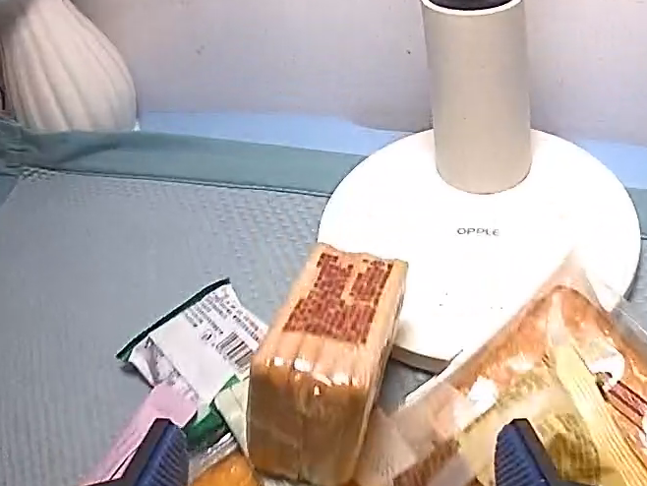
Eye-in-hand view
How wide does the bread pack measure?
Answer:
3.7 centimeters
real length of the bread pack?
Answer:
8.1 centimeters
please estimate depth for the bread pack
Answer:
17.0 centimeters
